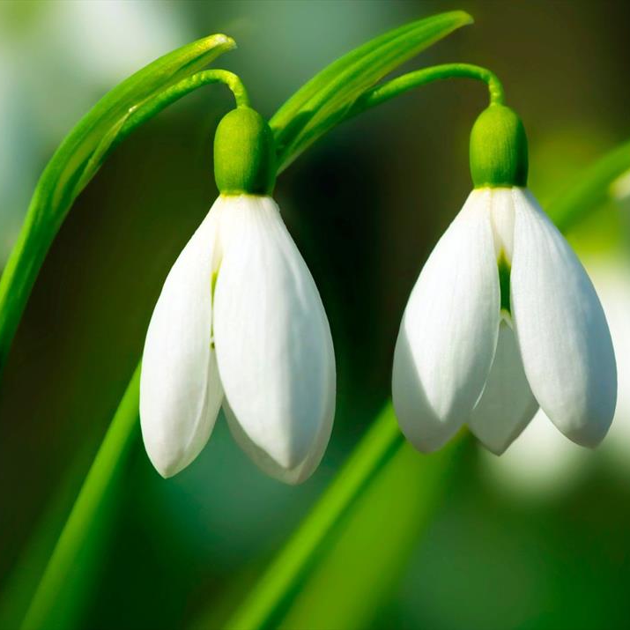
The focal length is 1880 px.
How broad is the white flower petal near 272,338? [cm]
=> 0.8cm.
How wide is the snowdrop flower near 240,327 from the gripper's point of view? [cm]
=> 1.2cm.
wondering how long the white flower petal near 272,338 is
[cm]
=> 2.0cm.
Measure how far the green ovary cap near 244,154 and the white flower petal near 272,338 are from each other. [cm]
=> 1.5cm.
